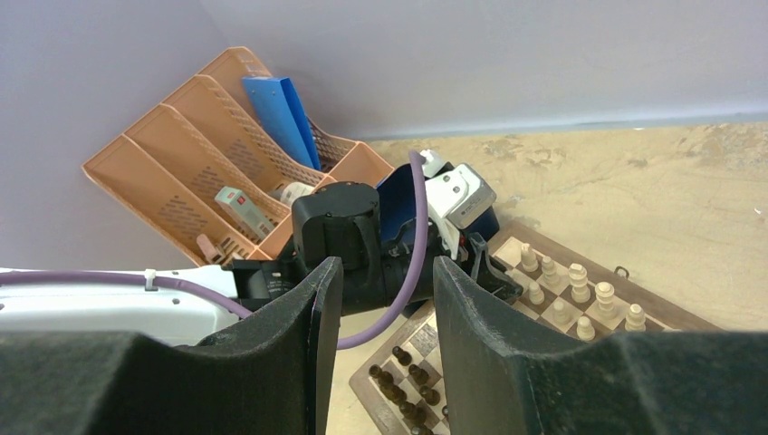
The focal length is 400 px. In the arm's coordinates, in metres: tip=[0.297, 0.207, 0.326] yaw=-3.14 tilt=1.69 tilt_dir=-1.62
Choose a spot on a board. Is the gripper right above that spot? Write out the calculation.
Board: at (667, 317)
Spot straight below the gripper: below the image
Gap right in the image ≈ 0.147 m
Gap up in the image ≈ 0.102 m
Image right, in the arm's axes = (cos(yaw), sin(yaw)) = (cos(-3.14), sin(-3.14)) = (-1.000, -0.002)
Image up, in the arm's axes = (-sin(yaw), cos(yaw)) = (0.002, -1.000)
Move = gap right × image right + gap up × image up = 0.147 × (-1.000, -0.002) + 0.102 × (0.002, -1.000) = (-0.147, -0.102) m
New position = tip + move = (0.297, 0.207) + (-0.147, -0.102) = (0.150, 0.105) m
Length of the move = √((-0.147)² + (-0.102)²) = 0.179 m
Lined up (within 0.02 m)? 0.179 ≥ 0.02, so no
